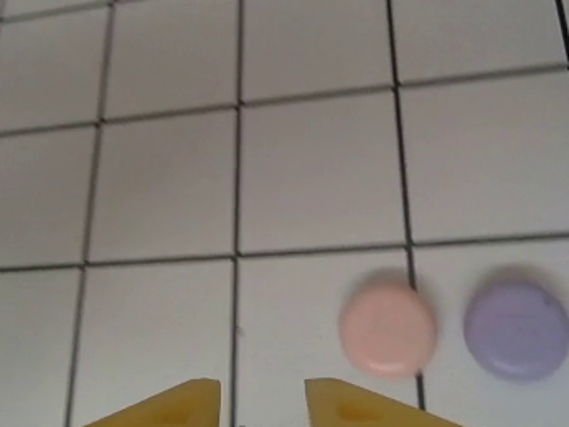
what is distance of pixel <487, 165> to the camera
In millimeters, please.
370 mm
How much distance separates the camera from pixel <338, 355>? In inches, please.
14.0 in
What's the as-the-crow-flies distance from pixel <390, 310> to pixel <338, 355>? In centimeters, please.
4.0 cm
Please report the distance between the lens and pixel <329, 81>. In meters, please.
0.409 m
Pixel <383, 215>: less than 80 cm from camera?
yes
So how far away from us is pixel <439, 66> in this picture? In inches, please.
15.6 in
